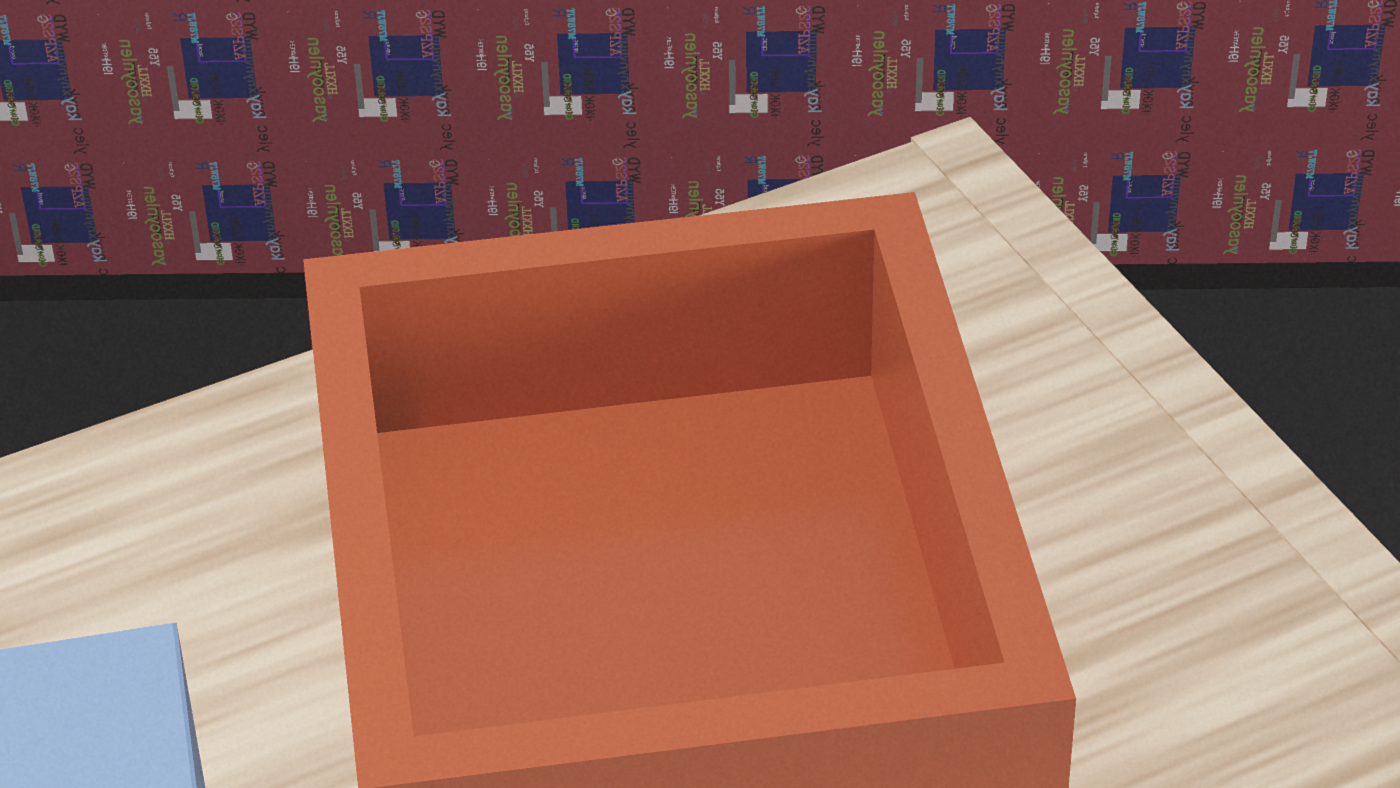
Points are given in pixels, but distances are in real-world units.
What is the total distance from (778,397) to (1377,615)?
0.285 feet

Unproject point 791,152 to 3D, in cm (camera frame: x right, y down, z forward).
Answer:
(2.8, -7.5, 104.5)

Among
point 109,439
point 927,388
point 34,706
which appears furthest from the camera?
point 109,439

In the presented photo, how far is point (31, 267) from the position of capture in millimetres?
1078

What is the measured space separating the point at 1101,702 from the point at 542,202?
25.44 inches

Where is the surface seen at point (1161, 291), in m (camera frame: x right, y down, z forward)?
(0.174, -0.039, 1.274)

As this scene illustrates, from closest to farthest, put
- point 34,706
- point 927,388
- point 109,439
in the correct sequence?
point 34,706, point 927,388, point 109,439

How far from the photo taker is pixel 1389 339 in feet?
4.11

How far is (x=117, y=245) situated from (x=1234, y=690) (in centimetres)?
69.5

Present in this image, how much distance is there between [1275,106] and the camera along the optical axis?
40.64 inches

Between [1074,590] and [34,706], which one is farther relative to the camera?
[1074,590]

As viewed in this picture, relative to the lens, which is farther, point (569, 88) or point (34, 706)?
point (569, 88)

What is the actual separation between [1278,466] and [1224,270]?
626mm

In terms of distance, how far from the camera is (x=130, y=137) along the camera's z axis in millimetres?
1042

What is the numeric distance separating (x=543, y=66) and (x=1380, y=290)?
0.40m

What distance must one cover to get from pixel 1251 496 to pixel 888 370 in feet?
0.17

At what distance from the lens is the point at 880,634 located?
1.423 feet

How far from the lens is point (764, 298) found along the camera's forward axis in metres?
0.46

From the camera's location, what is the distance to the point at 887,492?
0.45 m

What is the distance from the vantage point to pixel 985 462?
16.48 inches

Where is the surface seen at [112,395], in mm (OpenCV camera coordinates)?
(-216, 1, 1241)

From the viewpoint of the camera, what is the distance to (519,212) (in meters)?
1.06
